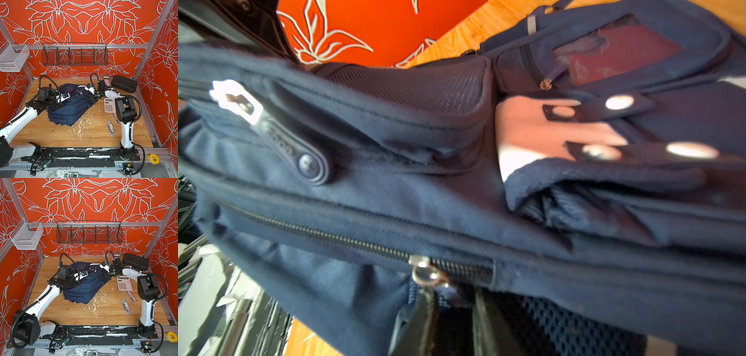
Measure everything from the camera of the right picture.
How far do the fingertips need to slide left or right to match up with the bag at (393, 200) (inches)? 0.9 in to the left, roughly.
